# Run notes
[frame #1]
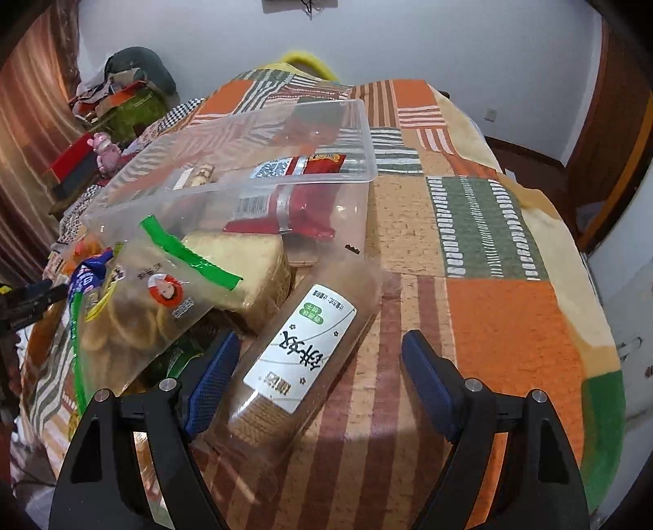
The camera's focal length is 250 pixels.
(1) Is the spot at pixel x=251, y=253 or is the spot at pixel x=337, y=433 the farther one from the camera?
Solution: The spot at pixel x=251, y=253
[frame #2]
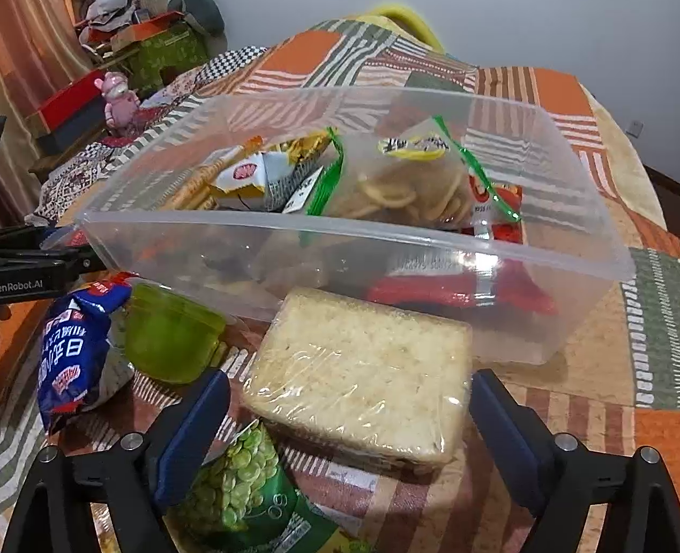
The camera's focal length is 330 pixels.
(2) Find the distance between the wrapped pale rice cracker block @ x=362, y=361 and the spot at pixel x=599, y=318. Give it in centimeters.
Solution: 14.5 cm
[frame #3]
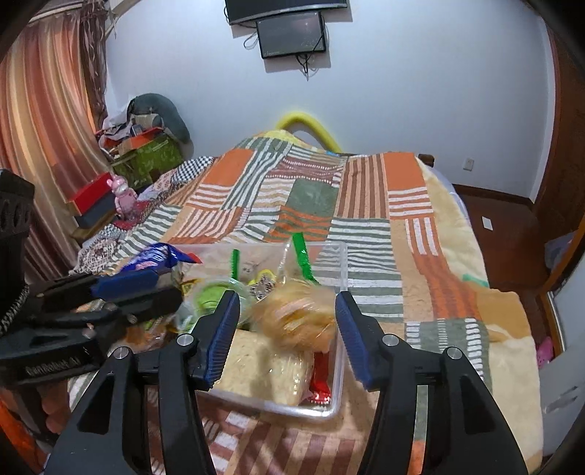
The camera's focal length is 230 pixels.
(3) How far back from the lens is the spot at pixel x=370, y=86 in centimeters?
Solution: 106.5 cm
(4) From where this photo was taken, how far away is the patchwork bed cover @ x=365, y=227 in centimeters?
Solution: 43.0 cm
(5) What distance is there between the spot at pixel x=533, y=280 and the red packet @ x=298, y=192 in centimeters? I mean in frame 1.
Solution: 18.3 cm
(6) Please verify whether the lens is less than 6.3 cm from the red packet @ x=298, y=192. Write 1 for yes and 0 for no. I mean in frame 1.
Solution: 0
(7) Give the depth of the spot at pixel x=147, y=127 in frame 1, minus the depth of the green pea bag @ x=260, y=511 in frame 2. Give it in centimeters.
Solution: 82.7 cm
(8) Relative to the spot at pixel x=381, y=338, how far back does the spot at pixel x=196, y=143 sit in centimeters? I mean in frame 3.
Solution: 149.8 cm
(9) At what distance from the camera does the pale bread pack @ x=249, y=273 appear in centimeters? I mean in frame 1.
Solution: 13.0 cm
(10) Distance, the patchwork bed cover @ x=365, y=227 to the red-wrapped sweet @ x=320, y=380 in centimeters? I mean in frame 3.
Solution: 33.2 cm
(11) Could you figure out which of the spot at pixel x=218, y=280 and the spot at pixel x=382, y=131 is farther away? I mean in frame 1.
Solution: The spot at pixel x=382, y=131
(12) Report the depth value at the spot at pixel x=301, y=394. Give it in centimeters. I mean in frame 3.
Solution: 12.5 cm
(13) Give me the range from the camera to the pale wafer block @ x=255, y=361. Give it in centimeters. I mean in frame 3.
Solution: 14.3 cm
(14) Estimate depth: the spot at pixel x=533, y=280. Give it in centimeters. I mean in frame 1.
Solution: 14.2 cm
